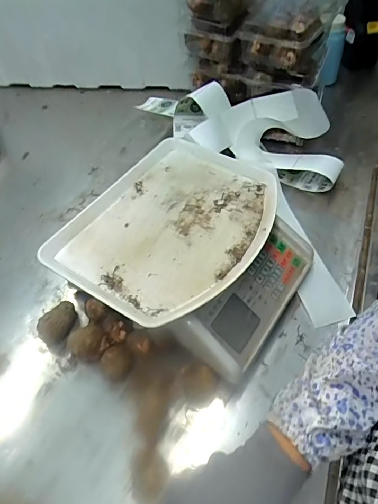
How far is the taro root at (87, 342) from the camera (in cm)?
51.9
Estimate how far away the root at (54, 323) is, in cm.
55.0
